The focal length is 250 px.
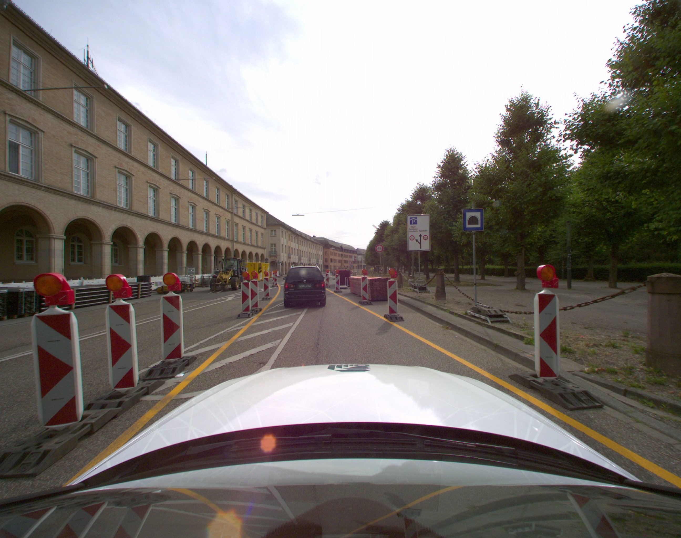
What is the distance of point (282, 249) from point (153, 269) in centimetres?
4323

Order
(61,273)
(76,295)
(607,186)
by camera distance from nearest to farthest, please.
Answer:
(607,186)
(76,295)
(61,273)

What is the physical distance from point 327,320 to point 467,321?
378cm

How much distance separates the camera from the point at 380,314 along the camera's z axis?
8280 millimetres

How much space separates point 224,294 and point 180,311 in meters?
14.5

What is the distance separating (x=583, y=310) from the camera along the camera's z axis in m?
7.64

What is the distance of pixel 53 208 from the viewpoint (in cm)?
1386

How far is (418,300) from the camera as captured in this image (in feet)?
35.0

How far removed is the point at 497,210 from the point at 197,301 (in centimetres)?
1806

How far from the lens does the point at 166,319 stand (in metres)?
4.03

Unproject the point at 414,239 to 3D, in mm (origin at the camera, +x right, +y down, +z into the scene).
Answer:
(3887, -1559, 14273)

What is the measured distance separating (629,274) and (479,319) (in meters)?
30.5

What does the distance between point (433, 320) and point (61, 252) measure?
1978 centimetres

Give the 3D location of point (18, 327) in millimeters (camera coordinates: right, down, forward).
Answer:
(-9723, 1779, 7588)

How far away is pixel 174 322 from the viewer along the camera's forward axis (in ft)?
13.3

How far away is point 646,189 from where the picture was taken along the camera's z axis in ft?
31.5

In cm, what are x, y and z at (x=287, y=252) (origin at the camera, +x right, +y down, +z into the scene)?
(-1659, -430, 7333)

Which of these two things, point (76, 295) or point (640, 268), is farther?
point (640, 268)

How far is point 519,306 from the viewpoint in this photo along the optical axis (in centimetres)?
833

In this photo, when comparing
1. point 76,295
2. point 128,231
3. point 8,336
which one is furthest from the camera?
point 128,231

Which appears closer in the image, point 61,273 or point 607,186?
point 607,186

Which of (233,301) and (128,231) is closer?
(233,301)

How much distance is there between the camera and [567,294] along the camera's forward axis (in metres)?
11.9
